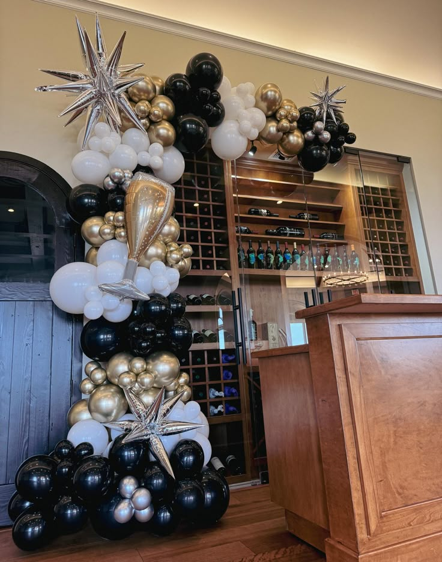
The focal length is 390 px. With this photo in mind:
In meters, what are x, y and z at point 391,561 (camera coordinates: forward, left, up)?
(1.13, -0.50, -0.83)

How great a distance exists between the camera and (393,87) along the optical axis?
412cm

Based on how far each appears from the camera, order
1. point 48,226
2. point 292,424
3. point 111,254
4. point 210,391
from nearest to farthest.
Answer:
point 292,424 → point 111,254 → point 48,226 → point 210,391

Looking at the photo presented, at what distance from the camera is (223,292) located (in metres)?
3.00

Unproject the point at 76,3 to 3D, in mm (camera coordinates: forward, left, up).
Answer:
(2873, 1075, 2067)

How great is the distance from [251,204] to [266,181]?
0.90 feet

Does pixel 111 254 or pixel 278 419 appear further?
pixel 111 254

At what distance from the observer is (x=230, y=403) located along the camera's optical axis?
2873 millimetres

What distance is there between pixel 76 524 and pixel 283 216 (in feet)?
9.05

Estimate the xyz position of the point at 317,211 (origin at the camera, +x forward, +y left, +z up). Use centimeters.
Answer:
(345, -86, 62)

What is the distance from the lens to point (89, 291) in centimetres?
191

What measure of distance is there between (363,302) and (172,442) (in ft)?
3.99

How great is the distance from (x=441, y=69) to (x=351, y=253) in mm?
2622

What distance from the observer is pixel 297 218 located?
3.44 metres

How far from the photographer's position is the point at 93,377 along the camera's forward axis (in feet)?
6.40

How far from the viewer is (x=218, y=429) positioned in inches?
109

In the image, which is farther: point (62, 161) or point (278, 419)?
point (62, 161)

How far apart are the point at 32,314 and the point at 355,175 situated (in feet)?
9.79

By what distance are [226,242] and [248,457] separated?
1615mm

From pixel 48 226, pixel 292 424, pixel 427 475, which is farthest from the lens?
pixel 48 226

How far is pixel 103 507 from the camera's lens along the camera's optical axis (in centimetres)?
160

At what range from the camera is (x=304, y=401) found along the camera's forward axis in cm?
145

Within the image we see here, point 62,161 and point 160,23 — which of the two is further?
point 160,23
